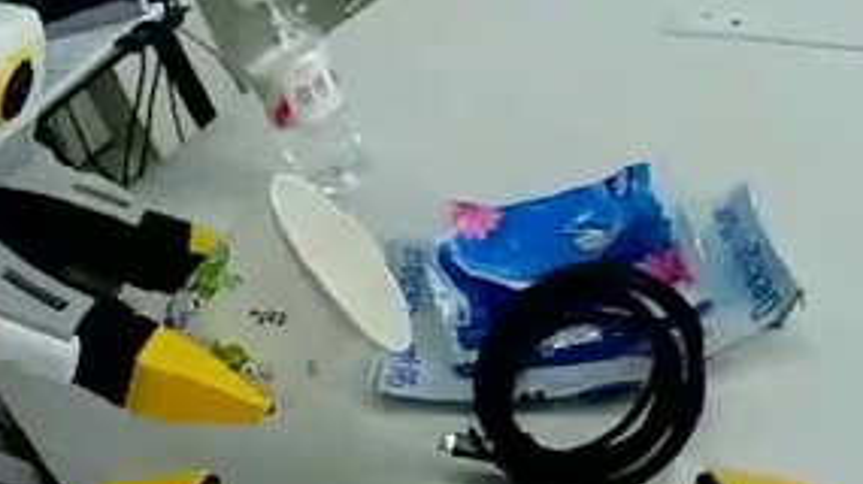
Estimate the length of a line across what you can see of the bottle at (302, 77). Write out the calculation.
Physical size ≈ 5.2 cm
Opposite edges: (259, 93), (330, 67)
Size in the image = sqrt((330 - 259)^2 + (93 - 67)^2) = 76 px
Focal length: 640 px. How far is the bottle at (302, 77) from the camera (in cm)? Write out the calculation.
Depth = focal length * physical size / size in the image = 640 * 5.2 / 76 = 43.8 cm
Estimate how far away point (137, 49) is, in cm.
57.3
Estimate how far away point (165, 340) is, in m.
0.183
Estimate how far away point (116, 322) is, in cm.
17.8
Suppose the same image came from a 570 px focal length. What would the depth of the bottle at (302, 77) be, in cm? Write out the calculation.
Depth = focal length * physical size / size in the image = 570 * 5.2 / 76 = 39.0 cm
